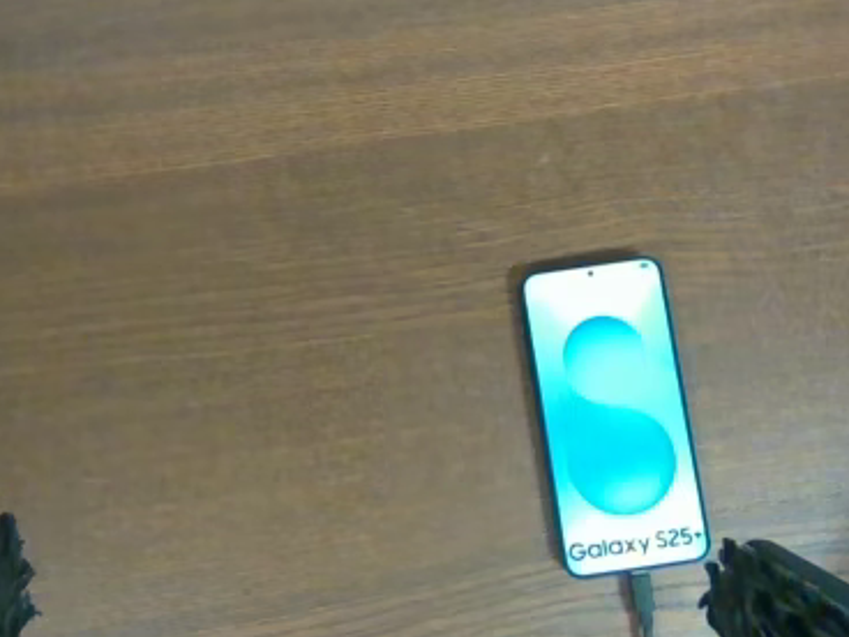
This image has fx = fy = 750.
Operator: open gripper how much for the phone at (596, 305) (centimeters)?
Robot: 7.4 centimeters
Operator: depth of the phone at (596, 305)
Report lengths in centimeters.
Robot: 39.5 centimeters
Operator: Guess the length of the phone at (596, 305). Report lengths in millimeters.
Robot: 159 millimeters
